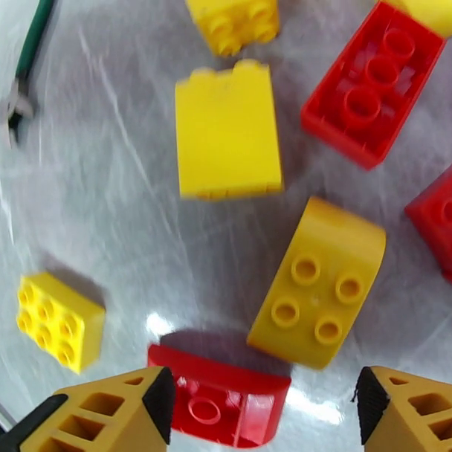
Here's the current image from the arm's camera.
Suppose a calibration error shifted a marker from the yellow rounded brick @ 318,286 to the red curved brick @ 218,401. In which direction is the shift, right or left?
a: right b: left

b

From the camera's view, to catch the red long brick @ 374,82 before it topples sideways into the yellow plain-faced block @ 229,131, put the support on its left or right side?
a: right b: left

b

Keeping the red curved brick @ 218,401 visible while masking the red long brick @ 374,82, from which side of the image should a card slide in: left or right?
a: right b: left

a

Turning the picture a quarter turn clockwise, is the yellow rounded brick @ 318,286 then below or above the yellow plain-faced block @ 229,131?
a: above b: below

b

